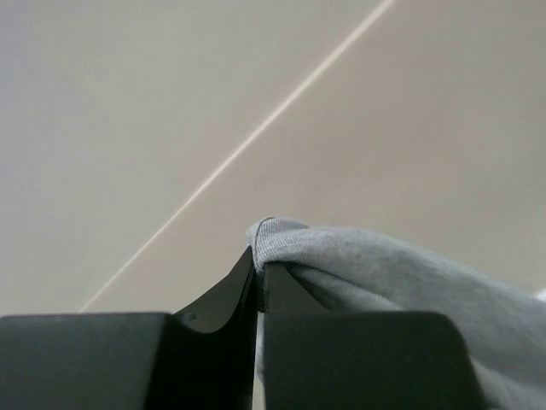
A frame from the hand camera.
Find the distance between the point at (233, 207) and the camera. 0.512m
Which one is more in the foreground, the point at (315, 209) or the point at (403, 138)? the point at (403, 138)
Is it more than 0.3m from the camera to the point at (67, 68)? yep
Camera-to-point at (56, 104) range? 0.504m
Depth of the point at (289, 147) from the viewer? 0.440m
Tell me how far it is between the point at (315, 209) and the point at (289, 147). 0.098m
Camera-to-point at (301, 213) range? 0.486m
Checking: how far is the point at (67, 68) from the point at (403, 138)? 0.464m
